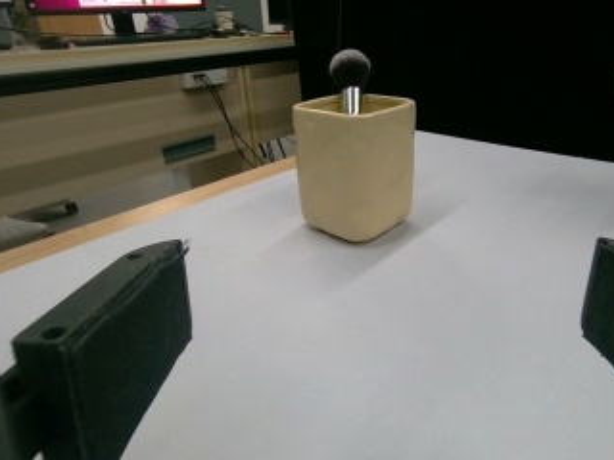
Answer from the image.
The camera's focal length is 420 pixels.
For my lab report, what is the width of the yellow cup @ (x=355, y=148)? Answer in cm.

Probably around 9.9 cm.

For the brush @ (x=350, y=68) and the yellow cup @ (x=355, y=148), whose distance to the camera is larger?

The brush is the more distant one.

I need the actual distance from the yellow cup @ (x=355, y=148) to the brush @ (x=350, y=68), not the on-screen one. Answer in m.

roughly 0.094 m

